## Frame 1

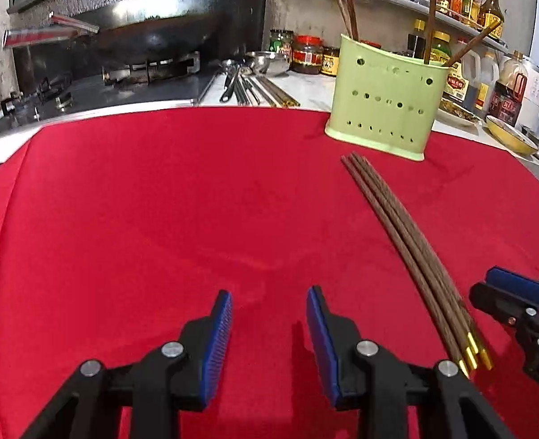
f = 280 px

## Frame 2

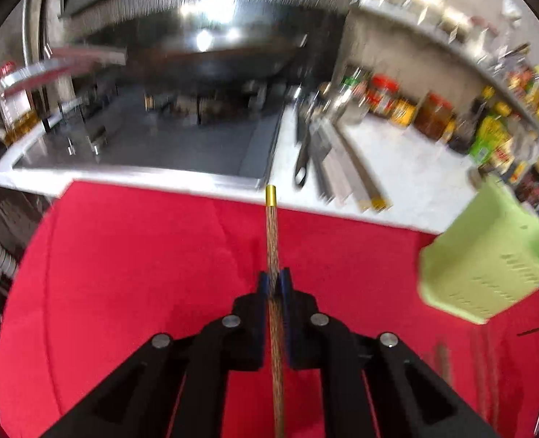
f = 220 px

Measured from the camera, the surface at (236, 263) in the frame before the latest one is 17.7 centimeters away.
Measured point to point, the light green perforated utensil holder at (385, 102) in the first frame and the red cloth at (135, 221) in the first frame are 29.8 centimeters apart.
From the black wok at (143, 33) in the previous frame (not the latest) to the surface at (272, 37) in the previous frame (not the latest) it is 39.1 centimeters.
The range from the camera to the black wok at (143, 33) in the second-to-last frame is 37.7 centimeters.
